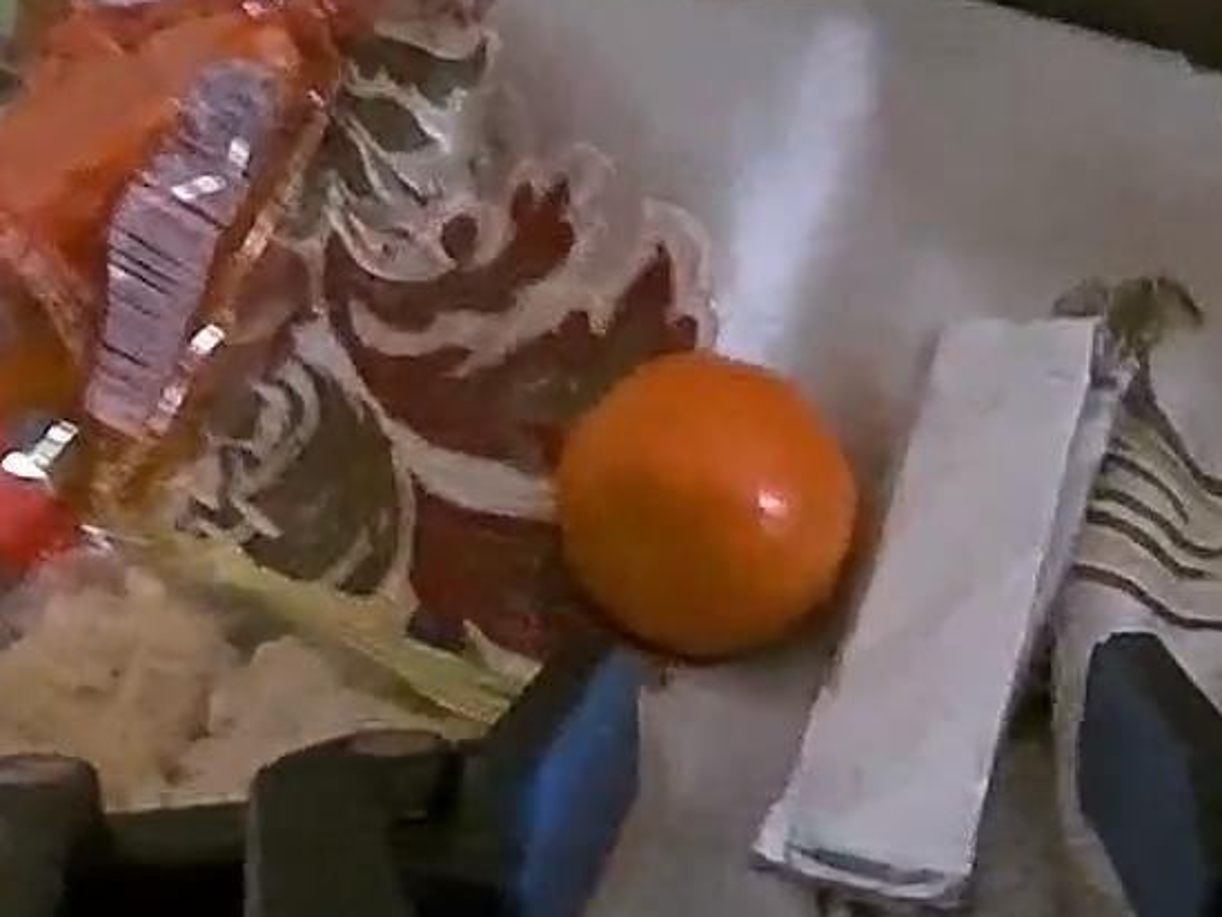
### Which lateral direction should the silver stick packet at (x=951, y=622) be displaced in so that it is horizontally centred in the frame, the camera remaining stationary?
left

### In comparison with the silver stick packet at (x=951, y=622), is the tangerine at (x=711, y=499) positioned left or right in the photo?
left

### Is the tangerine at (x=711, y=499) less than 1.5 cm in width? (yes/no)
no

